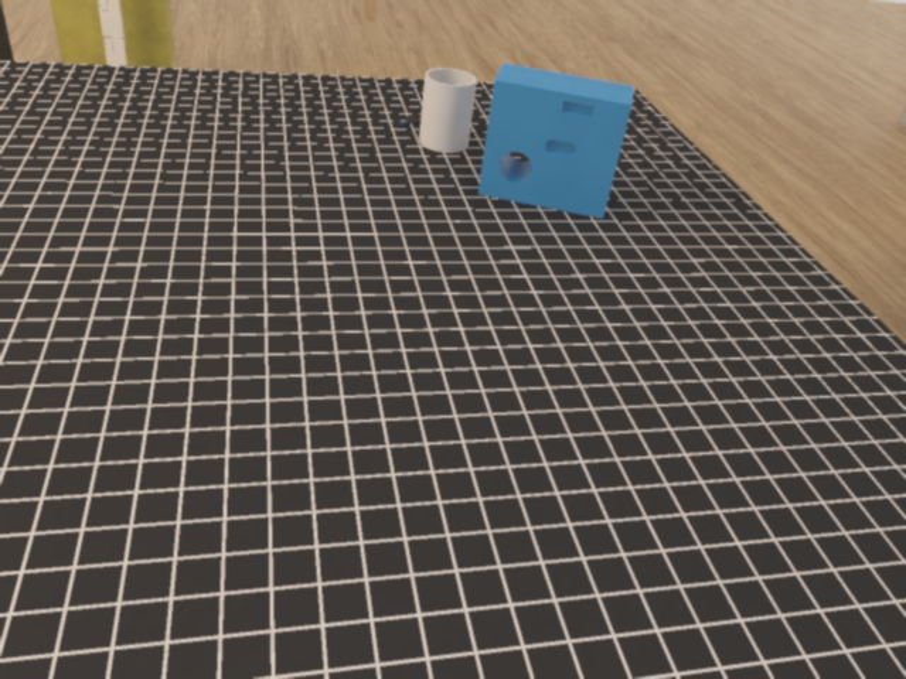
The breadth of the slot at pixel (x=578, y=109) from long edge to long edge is 0.5 in.
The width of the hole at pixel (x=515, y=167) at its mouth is 1.5 in.
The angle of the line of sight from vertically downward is 54 degrees.
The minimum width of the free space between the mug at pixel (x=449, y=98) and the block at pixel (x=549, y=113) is 2.8 in.
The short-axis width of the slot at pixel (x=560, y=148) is 0.6 in.
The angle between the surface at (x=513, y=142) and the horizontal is 90 degrees.
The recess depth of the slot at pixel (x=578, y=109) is 0.2 in.
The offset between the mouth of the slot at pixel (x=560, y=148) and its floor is 0.2 in.
